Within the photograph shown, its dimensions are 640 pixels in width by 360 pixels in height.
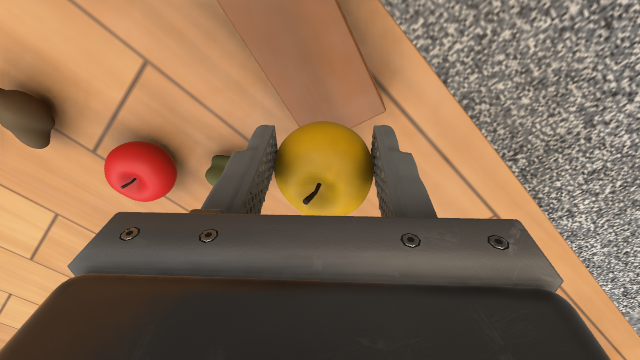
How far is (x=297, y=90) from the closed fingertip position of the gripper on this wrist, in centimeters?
8.2

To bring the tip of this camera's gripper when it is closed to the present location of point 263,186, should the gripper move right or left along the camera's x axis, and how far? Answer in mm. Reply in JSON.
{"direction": "left", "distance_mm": 28}

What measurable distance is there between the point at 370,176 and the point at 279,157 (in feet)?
0.153

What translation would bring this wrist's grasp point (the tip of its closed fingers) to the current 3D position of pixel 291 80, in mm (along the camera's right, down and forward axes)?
(-24, -54, 59)

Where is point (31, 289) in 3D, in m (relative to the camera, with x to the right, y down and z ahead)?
(-0.469, 0.178, 0.472)

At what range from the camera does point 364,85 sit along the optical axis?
22.1cm

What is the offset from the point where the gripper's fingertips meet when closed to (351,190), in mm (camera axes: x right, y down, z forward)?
(13, 27, -22)

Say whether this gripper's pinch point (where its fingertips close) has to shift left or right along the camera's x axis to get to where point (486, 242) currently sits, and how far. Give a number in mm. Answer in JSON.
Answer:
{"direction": "right", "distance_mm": 38}

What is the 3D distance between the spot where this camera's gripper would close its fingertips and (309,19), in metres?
0.094

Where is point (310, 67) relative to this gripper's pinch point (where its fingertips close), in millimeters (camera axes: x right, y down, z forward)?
(-9, -62, 53)

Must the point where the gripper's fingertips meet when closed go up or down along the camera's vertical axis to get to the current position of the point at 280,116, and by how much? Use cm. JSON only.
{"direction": "up", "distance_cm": 3.9}

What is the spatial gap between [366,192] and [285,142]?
0.048 meters

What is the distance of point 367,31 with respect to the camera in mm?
231

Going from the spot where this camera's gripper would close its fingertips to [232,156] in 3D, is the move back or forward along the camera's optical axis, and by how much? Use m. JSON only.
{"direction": "back", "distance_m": 0.032}

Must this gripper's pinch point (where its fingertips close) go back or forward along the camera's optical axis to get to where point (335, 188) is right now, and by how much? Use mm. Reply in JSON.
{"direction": "back", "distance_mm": 20}

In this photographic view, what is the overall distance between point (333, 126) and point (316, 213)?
0.047 m

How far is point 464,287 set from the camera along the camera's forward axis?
0.060 meters

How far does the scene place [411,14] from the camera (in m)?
0.974

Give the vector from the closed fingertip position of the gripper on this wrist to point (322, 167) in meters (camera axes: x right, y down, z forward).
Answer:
(-0.001, 0.016, -0.028)

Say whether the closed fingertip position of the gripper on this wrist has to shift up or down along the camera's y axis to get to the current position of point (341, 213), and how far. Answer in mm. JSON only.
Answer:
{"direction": "down", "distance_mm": 39}
